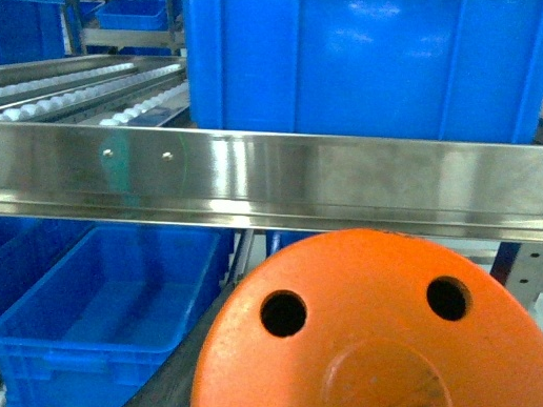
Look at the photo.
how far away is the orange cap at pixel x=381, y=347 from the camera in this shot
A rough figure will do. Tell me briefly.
From the lens, the orange cap at pixel x=381, y=347 is about 0.07 meters away.
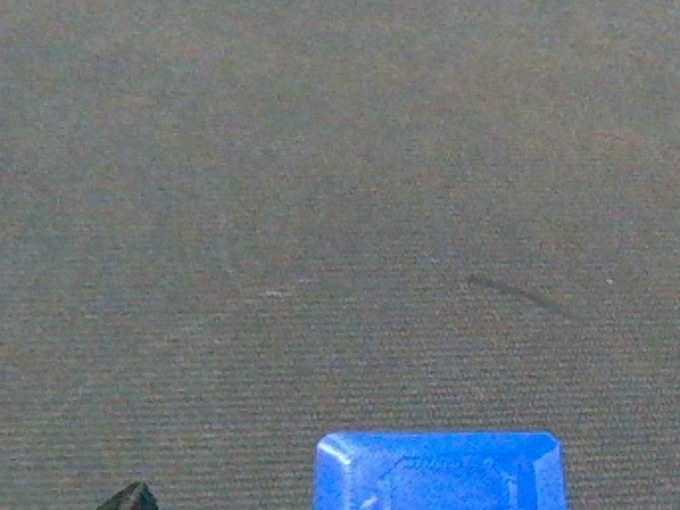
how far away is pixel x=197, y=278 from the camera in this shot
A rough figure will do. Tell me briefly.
From the lens, pixel x=197, y=278 is about 0.26 meters away.
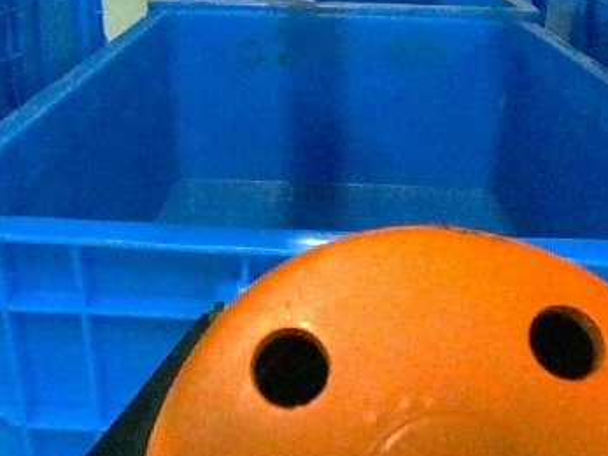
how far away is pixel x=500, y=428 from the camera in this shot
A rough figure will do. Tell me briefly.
From the lens, pixel x=500, y=428 is about 0.07 meters away.
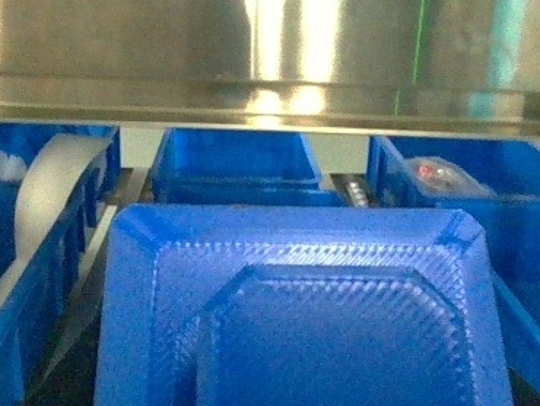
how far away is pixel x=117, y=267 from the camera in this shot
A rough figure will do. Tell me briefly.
From the lens, pixel x=117, y=267 is about 0.07 meters away.
